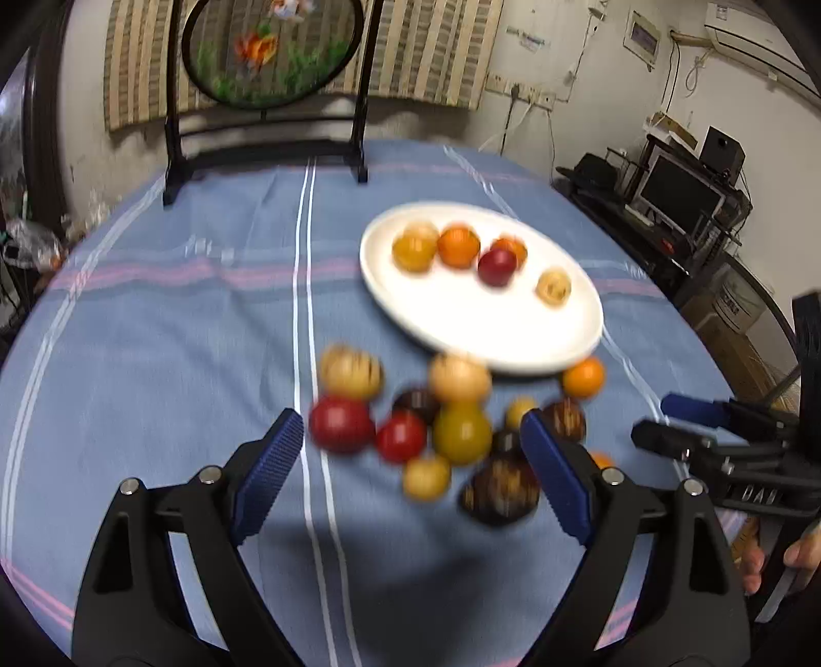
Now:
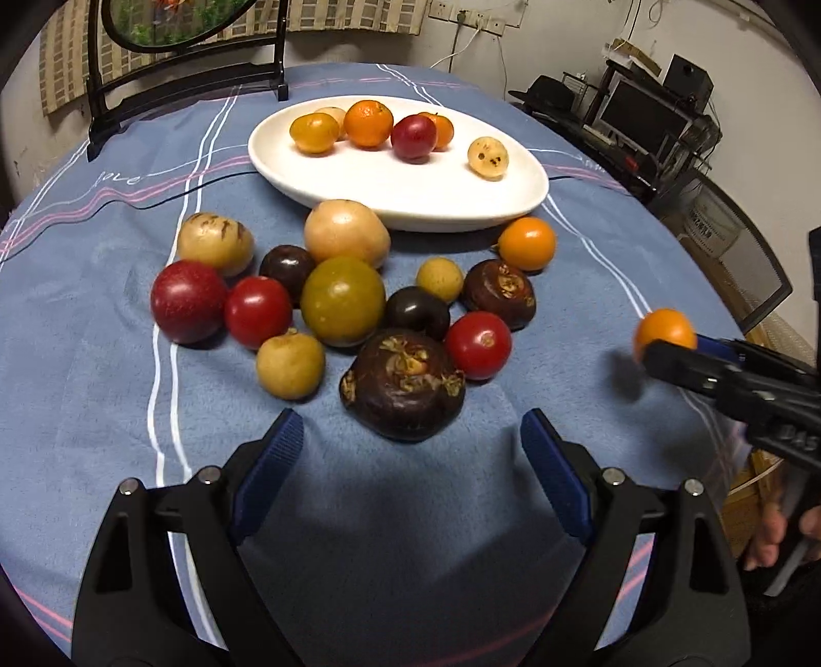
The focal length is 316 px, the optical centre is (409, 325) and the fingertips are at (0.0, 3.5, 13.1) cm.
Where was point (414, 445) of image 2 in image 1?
[503, 528]
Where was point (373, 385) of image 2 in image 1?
[488, 497]
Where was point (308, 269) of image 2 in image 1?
[435, 408]
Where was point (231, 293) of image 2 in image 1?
[381, 426]
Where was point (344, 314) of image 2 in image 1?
[468, 449]
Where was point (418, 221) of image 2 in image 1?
[508, 365]
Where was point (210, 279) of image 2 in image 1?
[359, 411]
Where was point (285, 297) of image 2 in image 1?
[422, 431]
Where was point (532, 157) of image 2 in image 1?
[590, 286]
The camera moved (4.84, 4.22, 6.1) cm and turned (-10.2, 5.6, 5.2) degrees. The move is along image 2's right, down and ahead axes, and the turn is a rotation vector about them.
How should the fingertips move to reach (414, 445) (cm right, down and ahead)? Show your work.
In image 1: (503, 528)
Lens distortion: too large to triangulate
Depth ≈ 12.1 cm
Right of the camera ≈ 0.2 cm
Down from the camera ≈ 4.8 cm
Offset = (right, down, depth) − fingertips = (0.2, 4.8, 12.1) − (0.0, 3.5, 13.1) = (0.2, 1.3, -1.0) cm
Is that point where the fingertips would close? maybe
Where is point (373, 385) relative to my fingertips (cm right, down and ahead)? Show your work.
In image 1: (488, 497)
Lens distortion: too large to triangulate
Depth ≈ 11.1 cm
Right of the camera = (x − centre x) × depth / focal length = (373 − 409) × 11.1 / 316 = -1.3 cm
Down from the camera = (y − centre y) × depth / focal length = (385 − 325) × 11.1 / 316 = 2.1 cm
Offset = (right, down, depth) − fingertips = (-1.3, 2.1, 11.1) − (0.0, 3.5, 13.1) = (-1.3, -1.4, -2.0) cm
Is that point where the fingertips would close? maybe
